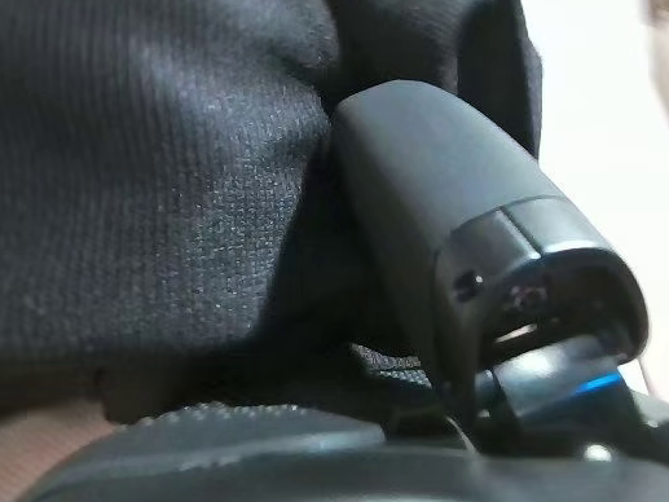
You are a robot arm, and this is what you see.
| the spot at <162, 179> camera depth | 3 inches |
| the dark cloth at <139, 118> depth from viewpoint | 3 inches |
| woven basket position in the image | Not in the image |
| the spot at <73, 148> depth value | 3 inches |
